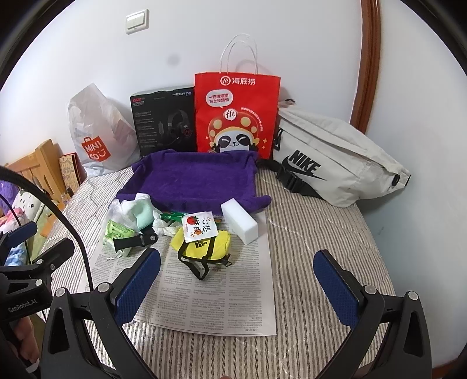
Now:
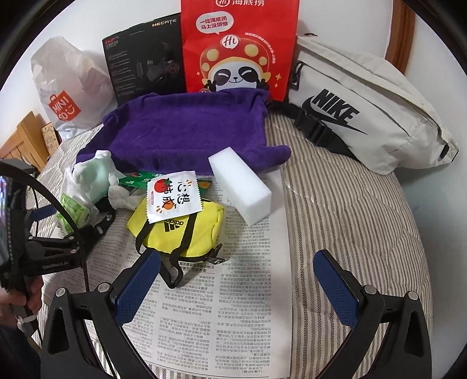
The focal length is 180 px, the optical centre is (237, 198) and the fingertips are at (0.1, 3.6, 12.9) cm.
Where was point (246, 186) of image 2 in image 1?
[243, 220]
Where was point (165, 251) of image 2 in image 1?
[198, 257]
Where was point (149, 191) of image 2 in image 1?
[184, 224]
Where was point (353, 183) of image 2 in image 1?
[317, 216]
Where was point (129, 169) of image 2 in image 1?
[164, 208]
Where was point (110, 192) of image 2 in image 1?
[154, 223]
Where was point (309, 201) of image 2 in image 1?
[284, 230]
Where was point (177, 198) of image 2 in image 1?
[202, 228]
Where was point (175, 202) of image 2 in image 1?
[201, 230]
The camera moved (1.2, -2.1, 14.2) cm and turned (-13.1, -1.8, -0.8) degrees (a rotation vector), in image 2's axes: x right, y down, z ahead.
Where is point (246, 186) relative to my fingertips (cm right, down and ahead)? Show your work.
In image 1: (243, 220)
Lens distortion: small
With the camera's turn undone = (243, 220) rotated by (13.1, 1.8, 0.8) degrees = (249, 179)
Disparity in y = 179 - 186 = -7 px, too small to triangulate
Estimated depth ≈ 17.4 cm
Right of the camera = (x - centre x) · depth / focal length = (246 - 237) · 17.4 / 180 = 0.9 cm
Down from the camera = (y - centre y) · depth / focal length = (186 - 198) · 17.4 / 180 = -1.2 cm
Offset = (right, down, depth) - fingertips = (0.9, -1.2, 17.4) - (0.1, 3.6, 12.9) = (0.8, -4.8, 4.5) cm
Would the fingertips close on that exact spot? no
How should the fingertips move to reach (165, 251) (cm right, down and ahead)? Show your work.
In image 1: (198, 257)
Lens distortion: too large to triangulate
Estimated depth ≈ 16.2 cm
Right of the camera ≈ -7.1 cm
Down from the camera ≈ 5.2 cm
Offset = (right, down, depth) - fingertips = (-7.1, 5.2, 16.2) - (0.1, 3.6, 12.9) = (-7.2, 1.6, 3.3) cm
Would the fingertips close on that exact spot? no
